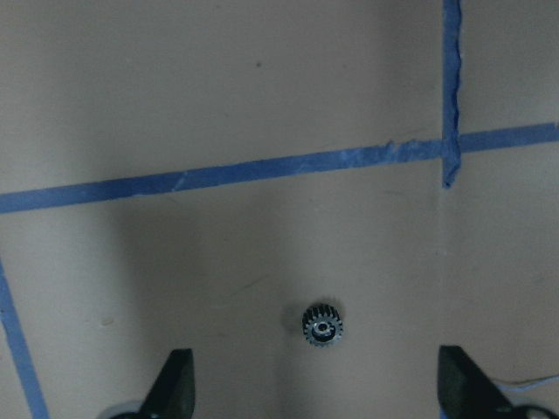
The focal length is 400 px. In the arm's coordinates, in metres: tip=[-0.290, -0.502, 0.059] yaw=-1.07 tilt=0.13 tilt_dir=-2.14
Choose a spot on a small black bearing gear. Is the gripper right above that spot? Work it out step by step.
Small black bearing gear: pixel (323, 326)
Where the gripper would land: (297, 288)
Gap right in the image ≈ 0.014 m
Gap up in the image ≈ -0.021 m
Image right, in the arm's axes = (cos(yaw), sin(yaw)) = (cos(-1.07), sin(-1.07)) = (0.480, -0.877)
Image up, in the arm's axes = (-sin(yaw), cos(yaw)) = (0.877, 0.480)
Move = gap right × image right + gap up × image up = 0.014 × (0.480, -0.877) + (-0.021) × (0.877, 0.480) = (-0.012, -0.022) m
Target = tip + move = (-0.290, -0.502) + (-0.012, -0.022) = (-0.302, -0.524) m
Length of the move = √((-0.012)² + (-0.022)²) = 0.025 m
Lined up (within 0.02 m)? 0.025 ≥ 0.02, so no
